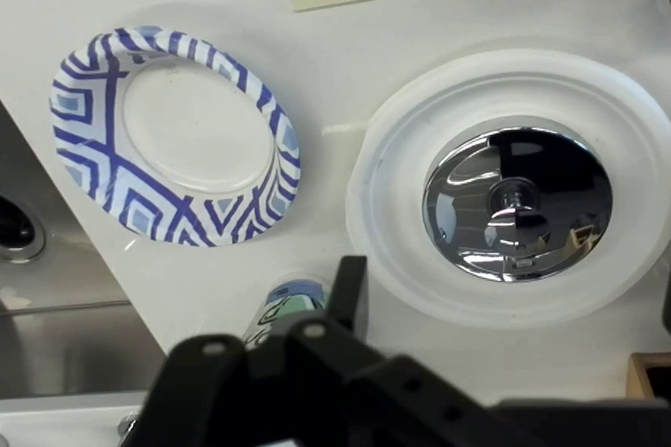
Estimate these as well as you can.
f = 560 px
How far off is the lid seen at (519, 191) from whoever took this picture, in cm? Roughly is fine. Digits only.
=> 38
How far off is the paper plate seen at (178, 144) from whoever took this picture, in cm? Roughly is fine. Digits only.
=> 38
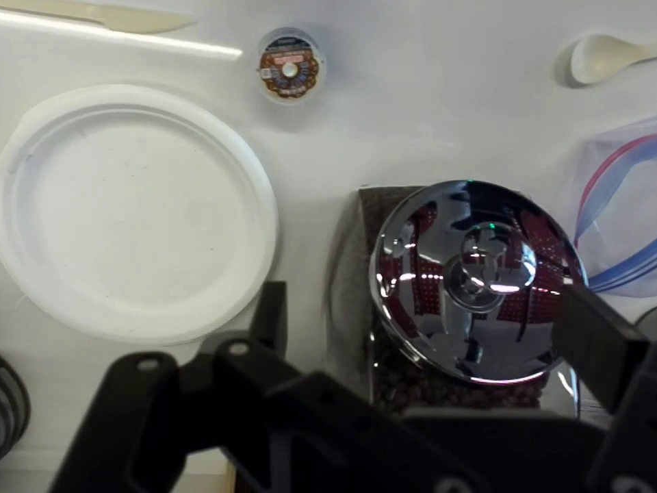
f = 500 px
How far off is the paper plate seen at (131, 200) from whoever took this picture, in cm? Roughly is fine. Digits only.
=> 41
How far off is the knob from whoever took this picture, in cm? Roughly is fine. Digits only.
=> 29
